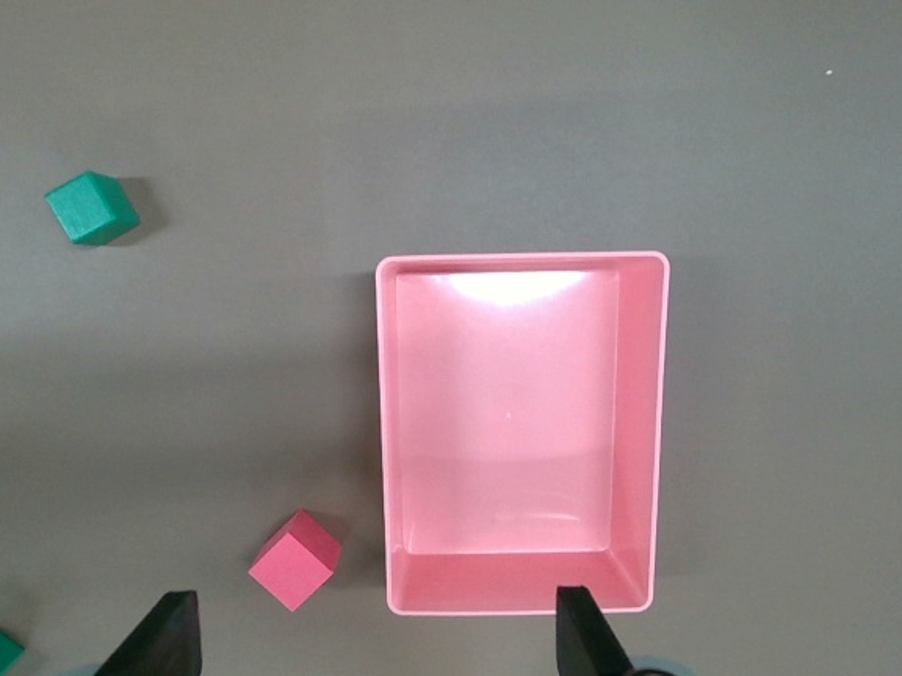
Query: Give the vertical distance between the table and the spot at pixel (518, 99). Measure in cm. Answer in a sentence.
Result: Its height is 0.0 centimetres.
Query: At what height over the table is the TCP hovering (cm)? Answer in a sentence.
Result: I'd estimate 45.1 centimetres.
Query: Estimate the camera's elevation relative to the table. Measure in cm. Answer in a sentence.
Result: The camera is at 60.1 centimetres.
